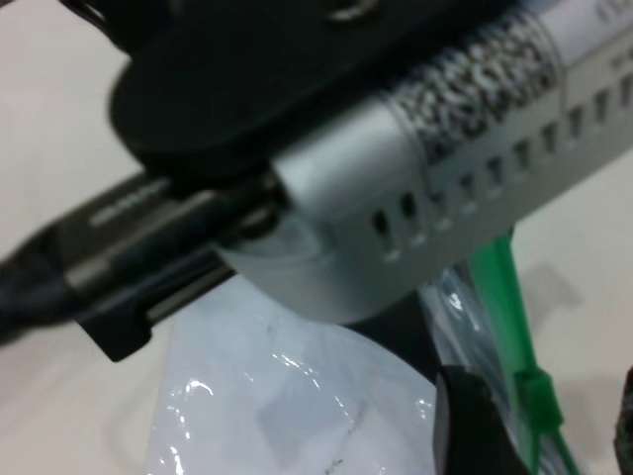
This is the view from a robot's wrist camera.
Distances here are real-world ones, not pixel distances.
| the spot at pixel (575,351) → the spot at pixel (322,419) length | 11.0 cm. |
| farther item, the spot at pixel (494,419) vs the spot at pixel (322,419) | The spot at pixel (322,419). |
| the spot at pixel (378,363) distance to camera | 27.3 cm. |
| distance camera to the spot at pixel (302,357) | 28.5 cm. |
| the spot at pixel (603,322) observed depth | 25.3 cm. |
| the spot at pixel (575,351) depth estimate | 25.0 cm. |
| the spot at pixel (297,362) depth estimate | 28.4 cm. |
